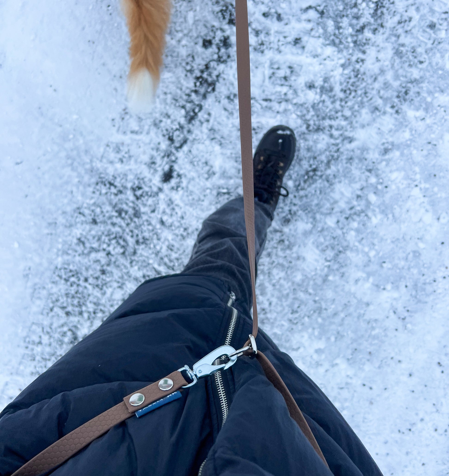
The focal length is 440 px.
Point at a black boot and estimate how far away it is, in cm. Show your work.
Pixel: (273, 164)
Edge pixels: (265, 203), (281, 125)
Apparent size = √((281 − 265)² + (203 − 125)²) = 80 px
Real size ≈ 20.2 cm
Distance = focal length × real size ÷ apparent size = 440 × 20.2 ÷ 80 = 111.1 cm
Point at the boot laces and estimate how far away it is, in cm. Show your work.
Pixel: (270, 174)
Edge pixels: (270, 149), (270, 195)
Apparent size = 195 − 149 = 46 px
Real size ≈ 11.8 cm
Distance = focal length × real size ÷ apparent size = 440 × 11.8 ÷ 46 = 112.9 cm
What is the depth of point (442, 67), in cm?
110.3
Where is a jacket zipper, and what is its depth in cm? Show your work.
Pixel: (218, 373)
Edge pixels: (221, 424), (233, 293)
Apparent size = √((233 − 221)² + (424 − 293)²) = 132 px
Real size ≈ 19.5 cm
Distance = focal length × real size ÷ apparent size = 440 × 19.5 ÷ 132 = 65.0 cm
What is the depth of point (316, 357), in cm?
114.0
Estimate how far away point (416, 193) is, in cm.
110.3
